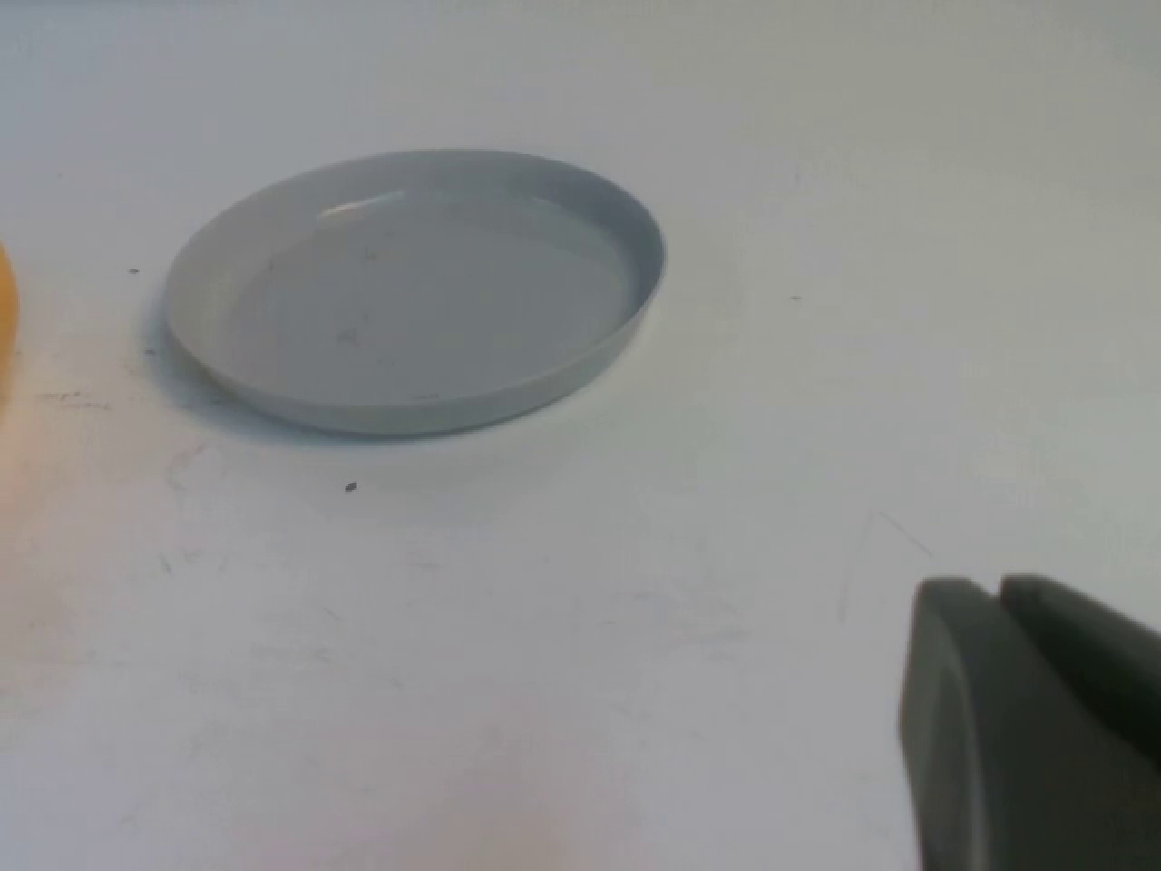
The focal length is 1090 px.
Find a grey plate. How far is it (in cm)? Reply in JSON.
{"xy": [418, 291], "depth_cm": 42.4}
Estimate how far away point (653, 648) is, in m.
0.291
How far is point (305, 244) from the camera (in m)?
0.452
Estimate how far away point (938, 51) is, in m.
0.610
